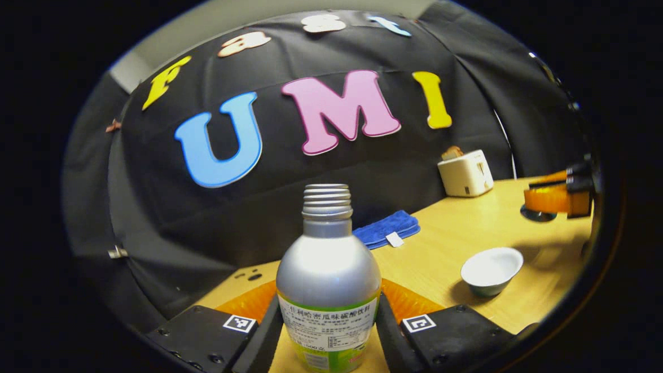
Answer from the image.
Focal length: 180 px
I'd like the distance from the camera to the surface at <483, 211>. about 36.5cm
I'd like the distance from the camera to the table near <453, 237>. about 31.5cm
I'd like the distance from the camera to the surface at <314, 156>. about 51.1cm
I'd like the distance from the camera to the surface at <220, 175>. about 46.9cm
